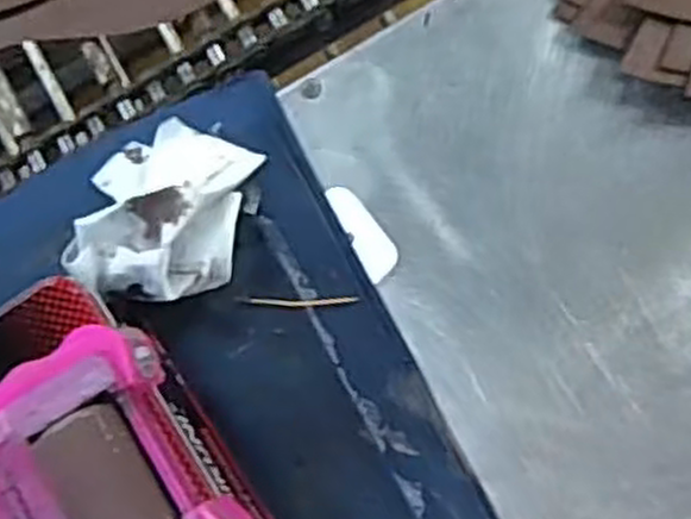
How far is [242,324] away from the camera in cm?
46.1

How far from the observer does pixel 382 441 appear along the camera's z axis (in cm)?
45.3

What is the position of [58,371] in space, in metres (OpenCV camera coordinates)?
(-0.107, 0.042, 0.344)

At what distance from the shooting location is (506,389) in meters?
0.457

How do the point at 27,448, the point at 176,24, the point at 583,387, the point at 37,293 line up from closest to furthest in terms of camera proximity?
the point at 27,448
the point at 37,293
the point at 583,387
the point at 176,24

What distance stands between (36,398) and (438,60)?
0.874ft

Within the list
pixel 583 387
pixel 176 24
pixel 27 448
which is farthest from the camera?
pixel 176 24

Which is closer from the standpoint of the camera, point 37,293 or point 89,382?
point 89,382

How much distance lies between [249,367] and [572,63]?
220 millimetres

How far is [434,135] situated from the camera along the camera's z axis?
48.2 centimetres

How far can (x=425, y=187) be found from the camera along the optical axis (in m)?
0.476

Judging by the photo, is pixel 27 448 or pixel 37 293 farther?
pixel 37 293

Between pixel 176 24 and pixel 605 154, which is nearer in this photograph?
pixel 605 154

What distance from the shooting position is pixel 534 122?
479 mm

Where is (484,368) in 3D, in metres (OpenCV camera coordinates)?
(0.068, 0.054, 0.459)

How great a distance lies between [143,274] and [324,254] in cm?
9.0

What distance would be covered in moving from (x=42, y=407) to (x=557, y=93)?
292mm

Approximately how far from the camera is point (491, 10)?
0.492 m

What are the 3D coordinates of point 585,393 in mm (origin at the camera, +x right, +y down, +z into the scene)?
(116, 65, 454)

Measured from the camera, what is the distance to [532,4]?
490 millimetres

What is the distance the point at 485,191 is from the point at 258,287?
0.123 m

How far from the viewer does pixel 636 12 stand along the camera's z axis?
468mm

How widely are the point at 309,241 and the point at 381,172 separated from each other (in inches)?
1.97
